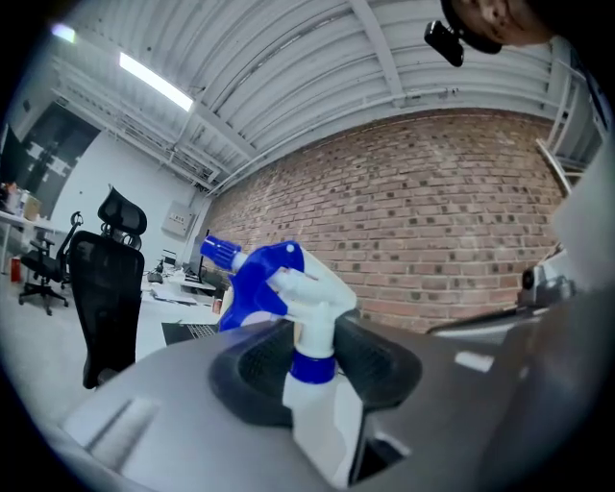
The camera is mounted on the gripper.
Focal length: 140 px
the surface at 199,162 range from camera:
2.03 m
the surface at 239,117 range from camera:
1.37 m
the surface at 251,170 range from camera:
1.91 m
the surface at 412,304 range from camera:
0.49 m
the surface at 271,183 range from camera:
1.44 m
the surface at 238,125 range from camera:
1.47 m
